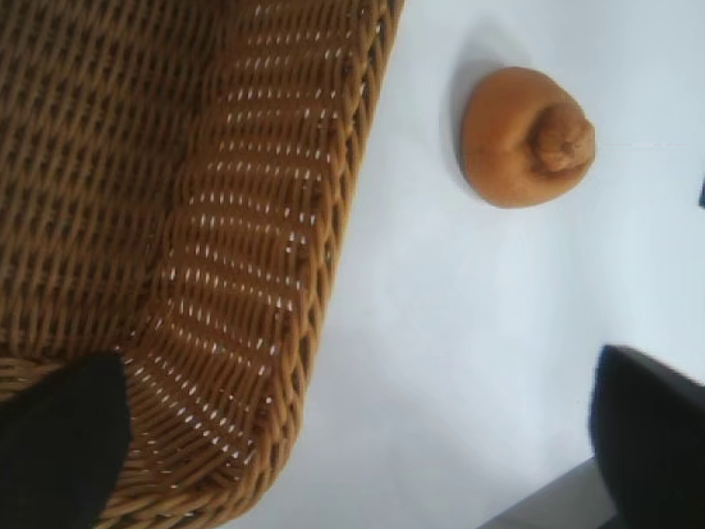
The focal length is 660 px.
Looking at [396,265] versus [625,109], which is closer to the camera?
[396,265]

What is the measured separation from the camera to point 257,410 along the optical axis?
237mm

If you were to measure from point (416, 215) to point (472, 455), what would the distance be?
180mm

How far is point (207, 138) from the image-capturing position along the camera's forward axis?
279 mm

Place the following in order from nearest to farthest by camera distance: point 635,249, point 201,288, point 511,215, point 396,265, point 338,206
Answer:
1. point 338,206
2. point 201,288
3. point 396,265
4. point 511,215
5. point 635,249

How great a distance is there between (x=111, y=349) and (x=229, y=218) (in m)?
0.074

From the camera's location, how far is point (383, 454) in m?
0.406

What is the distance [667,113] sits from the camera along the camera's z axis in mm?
548

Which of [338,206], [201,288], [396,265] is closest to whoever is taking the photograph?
[338,206]

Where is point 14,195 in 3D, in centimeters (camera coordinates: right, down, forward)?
(-12.2, -2.5, 24.4)

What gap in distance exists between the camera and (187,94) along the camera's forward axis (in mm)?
280

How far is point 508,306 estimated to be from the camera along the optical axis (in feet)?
1.509

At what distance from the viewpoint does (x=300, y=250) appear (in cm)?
24.0

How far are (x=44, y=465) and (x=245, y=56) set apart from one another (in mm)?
214

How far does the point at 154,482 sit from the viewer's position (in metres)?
0.216

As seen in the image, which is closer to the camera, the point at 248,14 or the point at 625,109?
the point at 248,14

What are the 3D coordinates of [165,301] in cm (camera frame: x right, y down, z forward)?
(-7.8, 1.6, 28.1)

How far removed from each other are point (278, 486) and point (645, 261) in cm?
37.8

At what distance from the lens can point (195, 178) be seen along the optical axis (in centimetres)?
27.9

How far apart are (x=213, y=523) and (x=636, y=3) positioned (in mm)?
473

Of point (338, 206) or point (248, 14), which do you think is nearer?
point (338, 206)

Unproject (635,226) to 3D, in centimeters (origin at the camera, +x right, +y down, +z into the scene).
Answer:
(23.5, -3.2, 54.6)

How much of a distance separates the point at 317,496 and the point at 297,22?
25.5 centimetres
